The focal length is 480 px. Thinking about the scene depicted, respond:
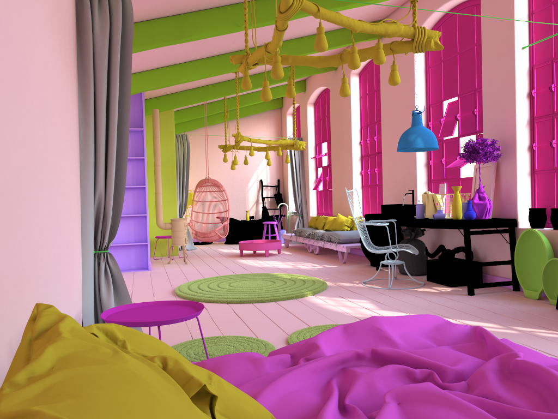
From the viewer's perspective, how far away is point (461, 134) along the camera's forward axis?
6.67 metres

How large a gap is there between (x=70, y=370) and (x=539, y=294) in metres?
5.06

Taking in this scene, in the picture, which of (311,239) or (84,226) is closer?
(84,226)

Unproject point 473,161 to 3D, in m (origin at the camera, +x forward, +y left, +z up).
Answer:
(5.53, -2.23, 0.61)

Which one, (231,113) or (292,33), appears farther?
(231,113)

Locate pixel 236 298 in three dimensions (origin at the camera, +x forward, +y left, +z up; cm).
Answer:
(524, 46, -90)

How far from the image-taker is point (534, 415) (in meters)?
1.44

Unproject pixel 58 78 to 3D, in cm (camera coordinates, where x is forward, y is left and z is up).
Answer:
(259, 118, 73)

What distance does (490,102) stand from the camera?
5.81 meters

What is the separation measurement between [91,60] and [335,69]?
7535mm

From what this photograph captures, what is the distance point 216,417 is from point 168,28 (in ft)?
15.9

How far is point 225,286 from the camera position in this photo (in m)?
5.94

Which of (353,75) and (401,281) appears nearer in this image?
(401,281)

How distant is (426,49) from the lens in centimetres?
396

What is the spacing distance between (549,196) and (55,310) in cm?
540

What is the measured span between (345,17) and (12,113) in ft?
8.84

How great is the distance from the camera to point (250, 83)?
14.7 ft

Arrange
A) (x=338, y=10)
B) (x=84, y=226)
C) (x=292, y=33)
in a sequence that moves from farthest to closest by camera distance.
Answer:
(x=292, y=33)
(x=338, y=10)
(x=84, y=226)

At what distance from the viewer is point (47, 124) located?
222cm

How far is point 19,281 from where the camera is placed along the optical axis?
1622mm

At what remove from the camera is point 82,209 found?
3351 mm

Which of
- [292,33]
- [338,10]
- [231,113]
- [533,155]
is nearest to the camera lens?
[533,155]

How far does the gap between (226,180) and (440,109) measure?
25.4 ft
